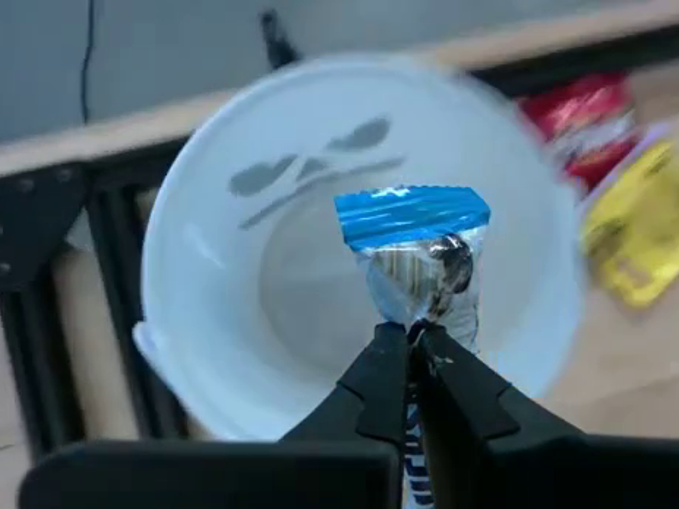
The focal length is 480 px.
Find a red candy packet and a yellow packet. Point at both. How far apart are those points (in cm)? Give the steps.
Red candy packet: at (581, 114), depth ≈ 27.1 cm
Yellow packet: at (653, 220), depth ≈ 27.1 cm
Gap across the image ≈ 7.3 cm
Depth gap = 27.1 − 27.1 = 0.0 cm
Straight-line distance = √(gap across the image² + depth gap²) = √(7.3² + 0.0²) = 7.3 cm
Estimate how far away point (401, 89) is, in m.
0.164
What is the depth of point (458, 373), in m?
0.078
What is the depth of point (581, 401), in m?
0.275
